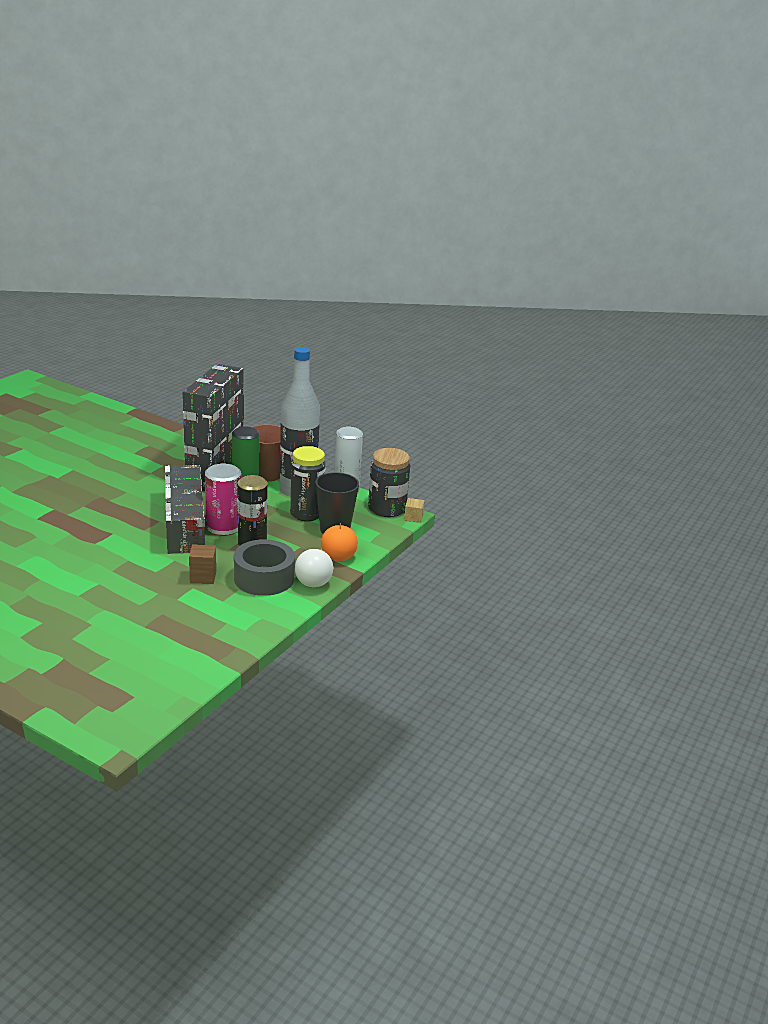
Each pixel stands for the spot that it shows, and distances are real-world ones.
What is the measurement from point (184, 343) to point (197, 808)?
2791mm

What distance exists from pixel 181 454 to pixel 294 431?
1.084 feet

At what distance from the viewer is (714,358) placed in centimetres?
483.7

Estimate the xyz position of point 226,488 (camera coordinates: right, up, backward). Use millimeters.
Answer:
(-286, 43, -1829)

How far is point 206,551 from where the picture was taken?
1731mm

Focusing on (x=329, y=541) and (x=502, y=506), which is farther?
(x=502, y=506)

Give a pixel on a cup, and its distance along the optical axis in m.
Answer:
(336, 499), 1.851 m

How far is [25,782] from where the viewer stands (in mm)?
2199

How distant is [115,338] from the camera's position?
14.857 ft

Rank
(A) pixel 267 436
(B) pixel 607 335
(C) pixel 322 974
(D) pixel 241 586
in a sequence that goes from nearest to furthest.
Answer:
(D) pixel 241 586, (C) pixel 322 974, (A) pixel 267 436, (B) pixel 607 335

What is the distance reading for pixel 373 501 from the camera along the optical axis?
6.478 ft

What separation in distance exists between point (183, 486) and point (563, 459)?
2157 mm

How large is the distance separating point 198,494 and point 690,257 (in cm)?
413.2

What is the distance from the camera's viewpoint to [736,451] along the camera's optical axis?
393.6cm

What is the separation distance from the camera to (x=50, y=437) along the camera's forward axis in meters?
2.183

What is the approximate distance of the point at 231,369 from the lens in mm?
2037

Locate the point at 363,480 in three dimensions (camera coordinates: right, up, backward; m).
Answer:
(-0.072, 0.110, -3.517)

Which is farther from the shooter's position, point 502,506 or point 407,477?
point 502,506
